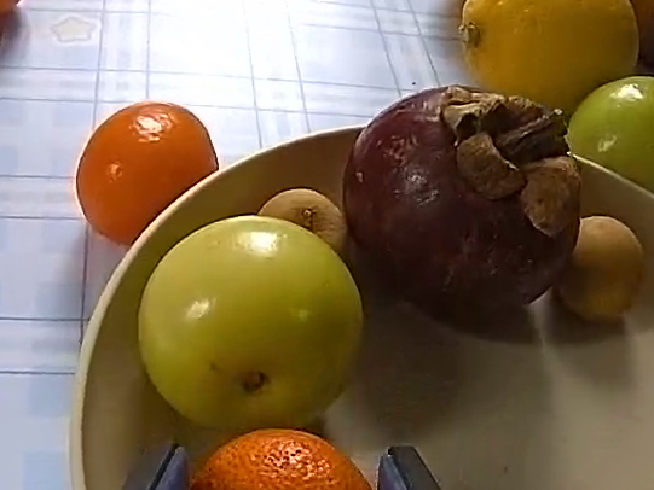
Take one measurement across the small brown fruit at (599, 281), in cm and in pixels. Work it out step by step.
Physical size ≈ 2.8 cm
Edges: (585, 319), (622, 223)
Size in pixels = √((622 - 585)² + (319 - 223)²) = 103 px
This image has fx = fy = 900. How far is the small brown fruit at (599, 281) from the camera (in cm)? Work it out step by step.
Distance from the camera = focal length × physical size / size in pixels = 900 × 2.8 / 103 = 24.5 cm
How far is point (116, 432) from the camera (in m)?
0.179
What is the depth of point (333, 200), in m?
0.238
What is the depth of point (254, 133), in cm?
27.8
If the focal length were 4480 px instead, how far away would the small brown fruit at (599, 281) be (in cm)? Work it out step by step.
Distance from the camera = focal length × physical size / size in pixels = 4480 × 2.8 / 103 = 121.8 cm
